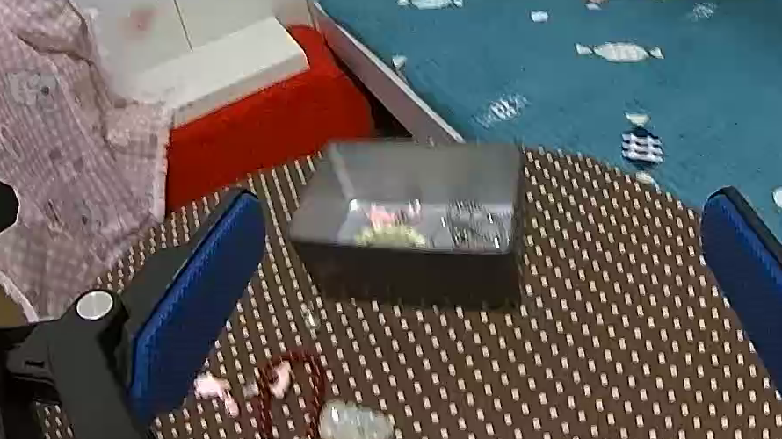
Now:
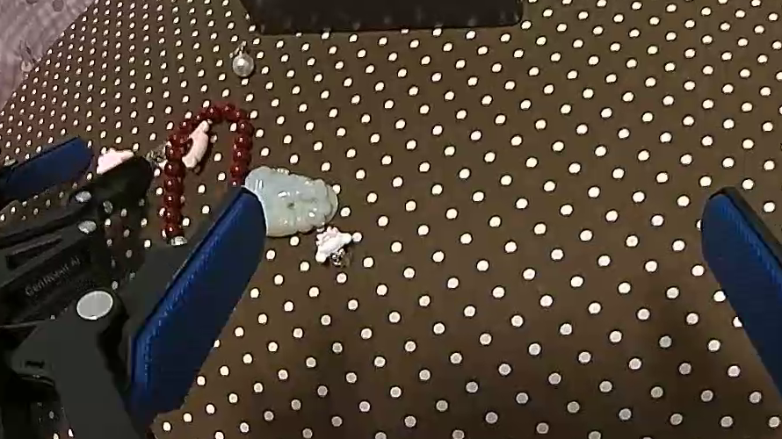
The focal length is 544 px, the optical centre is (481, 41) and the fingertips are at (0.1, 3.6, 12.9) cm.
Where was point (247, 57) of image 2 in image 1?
[315, 316]
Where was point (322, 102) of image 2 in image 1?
[376, 356]
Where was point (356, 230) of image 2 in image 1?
out of view
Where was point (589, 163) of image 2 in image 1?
[570, 411]
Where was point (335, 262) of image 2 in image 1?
out of view
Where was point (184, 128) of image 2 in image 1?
[268, 364]
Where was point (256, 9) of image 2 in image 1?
[319, 277]
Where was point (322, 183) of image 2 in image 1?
[382, 415]
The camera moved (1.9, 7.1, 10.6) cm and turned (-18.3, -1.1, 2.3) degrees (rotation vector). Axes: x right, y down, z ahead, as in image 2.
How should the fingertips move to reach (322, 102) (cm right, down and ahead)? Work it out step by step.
In image 1: (376, 356)
Lens distortion: too large to triangulate
Estimated depth ≈ 23.7 cm
Right of the camera ≈ -7.2 cm
Down from the camera ≈ 2.8 cm
From the fingertips = (right, down, depth) - fingertips = (-7.2, 2.8, 23.7) - (0.1, 3.6, 12.9) = (-7.3, -0.8, 10.8) cm
Would the fingertips close on that exact spot? no
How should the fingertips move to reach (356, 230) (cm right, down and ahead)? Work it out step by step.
In image 1: out of view, so can't triangulate
Estimated depth ≈ 19.3 cm
Right of the camera ≈ -4.7 cm
Down from the camera ≈ 7.2 cm
From the fingertips = (right, down, depth) - fingertips = (-4.7, 7.2, 19.3) - (0.1, 3.6, 12.9) = (-4.8, 3.6, 6.4) cm
Would the fingertips close on that exact spot? no
